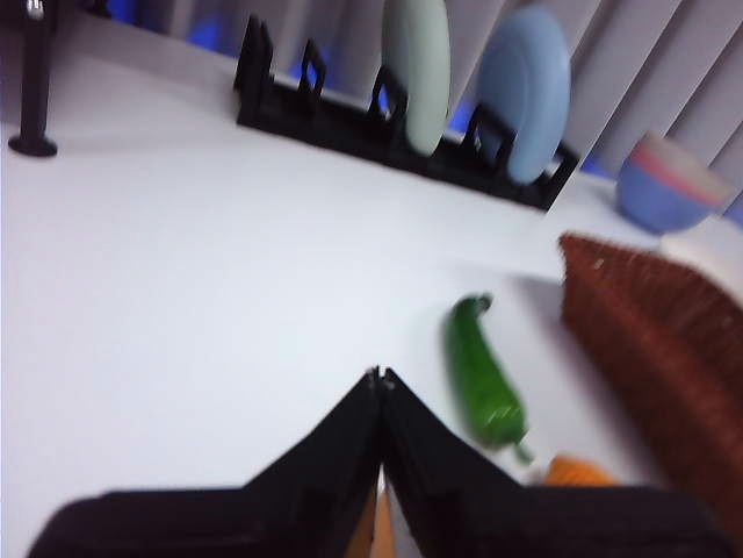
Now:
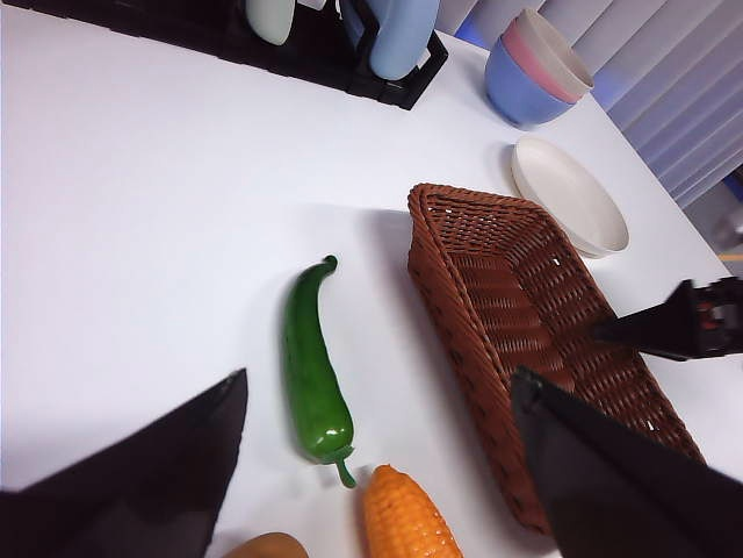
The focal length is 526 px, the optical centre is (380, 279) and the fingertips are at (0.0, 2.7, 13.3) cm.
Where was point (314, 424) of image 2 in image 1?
[483, 401]
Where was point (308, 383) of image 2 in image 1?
[474, 364]
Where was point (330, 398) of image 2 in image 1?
[498, 378]
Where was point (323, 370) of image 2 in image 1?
[489, 359]
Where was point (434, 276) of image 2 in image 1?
[594, 302]
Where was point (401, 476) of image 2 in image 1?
[583, 459]
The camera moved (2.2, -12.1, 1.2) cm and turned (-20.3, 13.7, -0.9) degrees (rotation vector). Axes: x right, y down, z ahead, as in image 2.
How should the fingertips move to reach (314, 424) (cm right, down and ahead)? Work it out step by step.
Match in image 1: (483, 401)
Lens distortion: small
Without the rotation = (483, 401) rotated by (20.3, -13.7, 0.9) degrees = (354, 211)
Parallax in y = 211 − 424 = -213 px
Pixels from centre = 211 − 279 = -68 px
Depth = (focal length × move down − pixels from centre × move ahead) ÷ parallax = (526 × (-12.1) − (-68) × 1.2) ÷ (-213) = (-6364.6 − (-81.6)) ÷ (-213) = -6283 ÷ (-213) = 29.5 cm
Right of the camera = (x − centre x) × depth ÷ focal length = (314 − 380) × 29.5 ÷ 526 = -3.7 cm
Down from the camera = (y − centre y) × depth ÷ focal length = (424 − 279) × 29.5 ÷ 526 = 8.1 cm
From the fingertips = (right, down, depth) − fingertips = (-3.7, 8.1, 29.5) − (0.0, 2.7, 13.3) = (-3.7, 5.4, 16.2) cm
Between the fingers? no
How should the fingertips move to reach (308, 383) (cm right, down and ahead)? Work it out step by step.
Match in image 1: (474, 364)
Lens distortion: small
Without the rotation = (474, 364) rotated by (20.3, -13.7, 0.9) degrees = (346, 175)
Parallax in y = 175 − 383 = -208 px
Pixels from centre = 175 − 279 = -104 px
Depth = (focal length × move down − pixels from centre × move ahead) ÷ parallax = (526 × (-12.1) − (-104) × 1.2) ÷ (-208) = (-6364.6 − (-124.8)) ÷ (-208) = -6239.8 ÷ (-208) = 30.0 cm
Right of the camera = (x − centre x) × depth ÷ focal length = (308 − 380) × 30.0 ÷ 526 = -4.1 cm
Down from the camera = (y − centre y) × depth ÷ focal length = (383 − 279) × 30.0 ÷ 526 = 5.9 cm
From the fingertips = (right, down, depth) − fingertips = (-4.1, 5.9, 30.0) − (0.0, 2.7, 13.3) = (-4.1, 3.2, 16.7) cm
Between the fingers? no
